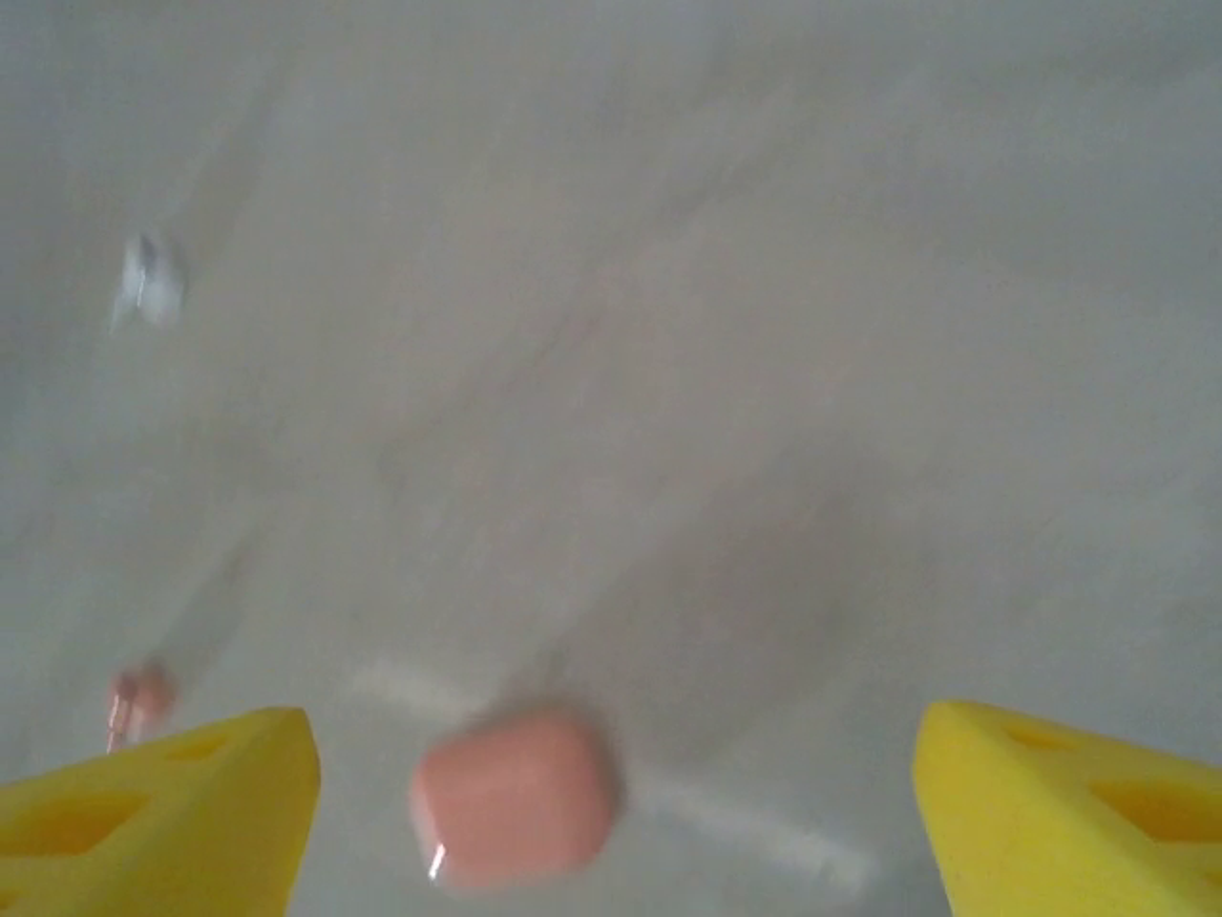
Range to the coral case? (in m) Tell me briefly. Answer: The coral case sits 0.228m from the camera.
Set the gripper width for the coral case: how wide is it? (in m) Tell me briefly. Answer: To fit around the coral case, the fingers should spread 0.047m.
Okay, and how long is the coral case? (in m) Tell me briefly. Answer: The estimated length of the coral case is 0.066m.
